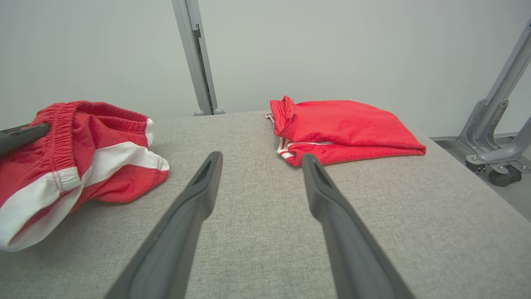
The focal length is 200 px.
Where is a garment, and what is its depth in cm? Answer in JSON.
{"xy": [95, 140], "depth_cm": 19.8}
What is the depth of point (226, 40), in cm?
57.9
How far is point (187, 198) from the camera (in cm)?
7.6
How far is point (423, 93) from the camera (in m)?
0.701
